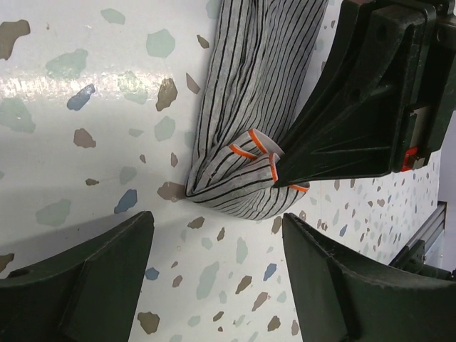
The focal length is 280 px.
(1) Is the striped fabric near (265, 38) inside 10 cm of the manipulator's finger tips?
A) No
B) Yes
Solution: A
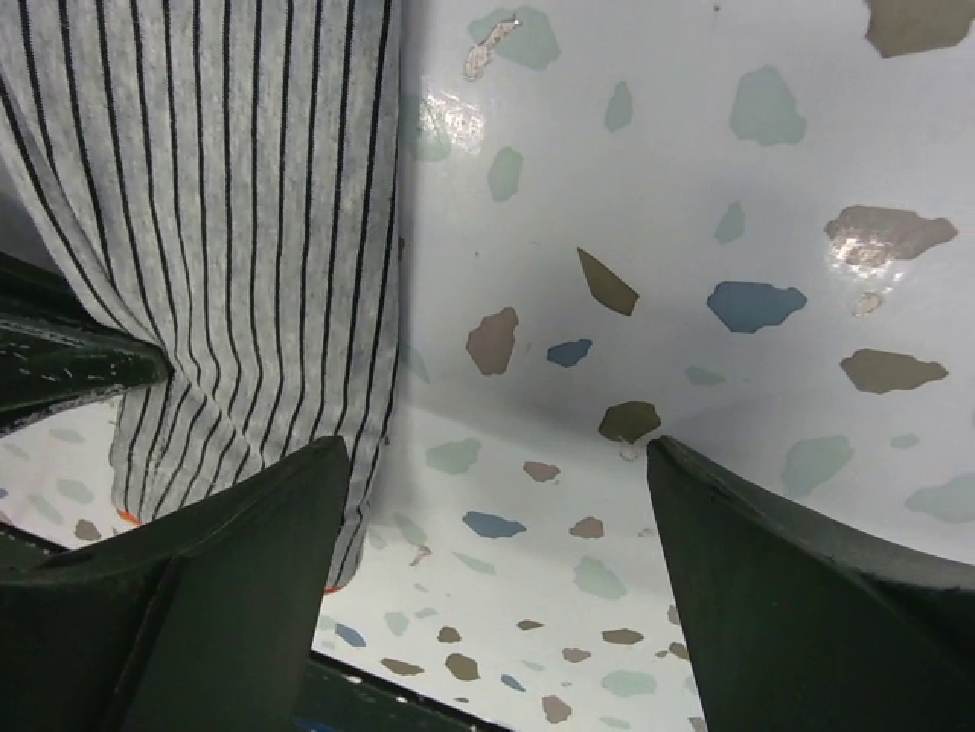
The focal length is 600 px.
(2) Is the striped fabric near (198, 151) inside 20 cm of the manipulator's finger tips?
A) No
B) Yes
Solution: B
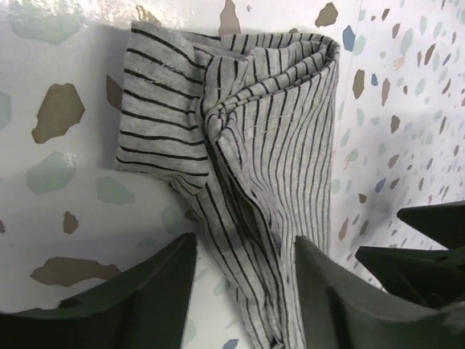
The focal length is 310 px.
(3) Is the striped fabric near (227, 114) inside 10 cm of the manipulator's finger tips?
A) No
B) Yes
Solution: B
